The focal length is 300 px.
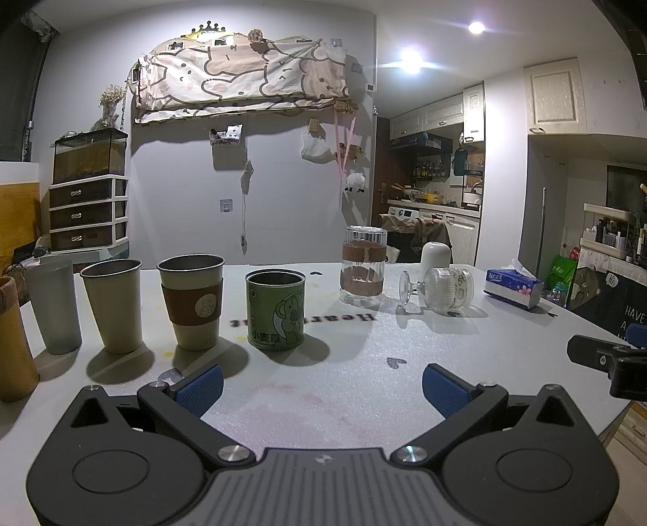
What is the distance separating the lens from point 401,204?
10.081 ft

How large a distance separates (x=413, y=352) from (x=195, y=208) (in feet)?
3.76

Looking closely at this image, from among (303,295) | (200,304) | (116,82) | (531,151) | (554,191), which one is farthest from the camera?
(554,191)

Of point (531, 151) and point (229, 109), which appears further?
point (531, 151)

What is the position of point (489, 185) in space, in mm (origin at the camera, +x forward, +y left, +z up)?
(1813, -1185, 784)

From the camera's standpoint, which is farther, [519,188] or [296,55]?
[519,188]

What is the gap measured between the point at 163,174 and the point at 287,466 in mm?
1359

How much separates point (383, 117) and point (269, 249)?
2773 mm

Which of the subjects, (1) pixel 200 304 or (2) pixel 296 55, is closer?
(1) pixel 200 304

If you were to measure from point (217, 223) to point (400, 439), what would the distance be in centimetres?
121.5

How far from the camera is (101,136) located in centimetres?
81.8

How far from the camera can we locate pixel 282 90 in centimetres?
106.5

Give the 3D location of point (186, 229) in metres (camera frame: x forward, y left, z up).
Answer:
(1.203, 0.595, 0.289)

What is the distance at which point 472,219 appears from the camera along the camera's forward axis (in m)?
2.05

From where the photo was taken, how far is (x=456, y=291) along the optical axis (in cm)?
47.6

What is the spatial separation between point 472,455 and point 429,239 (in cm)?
152.5

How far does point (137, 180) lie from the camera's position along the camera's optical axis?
106.9cm

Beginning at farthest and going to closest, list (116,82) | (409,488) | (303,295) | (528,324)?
(116,82) → (528,324) → (303,295) → (409,488)

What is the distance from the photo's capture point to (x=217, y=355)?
334mm

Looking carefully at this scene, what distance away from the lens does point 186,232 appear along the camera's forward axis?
3.965 feet

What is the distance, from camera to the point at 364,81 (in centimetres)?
115.1

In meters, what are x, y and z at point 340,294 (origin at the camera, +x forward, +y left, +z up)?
(0.532, -0.030, 0.002)

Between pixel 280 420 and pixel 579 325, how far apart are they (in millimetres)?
590
